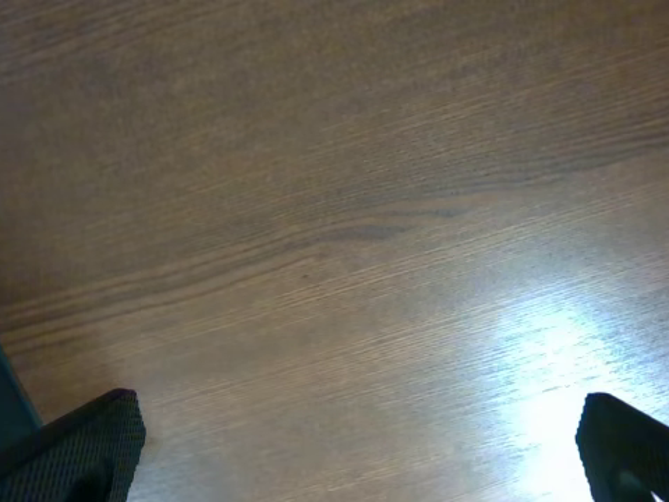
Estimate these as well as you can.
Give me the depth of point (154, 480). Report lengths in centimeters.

It's 35.6cm away.

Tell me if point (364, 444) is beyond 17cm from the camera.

Yes

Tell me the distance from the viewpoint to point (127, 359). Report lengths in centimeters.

It's roughly 33.7cm from the lens.

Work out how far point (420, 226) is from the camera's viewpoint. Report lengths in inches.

Its depth is about 12.4in.

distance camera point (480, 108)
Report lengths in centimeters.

About 29.8cm from the camera.

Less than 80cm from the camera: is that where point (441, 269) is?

Yes

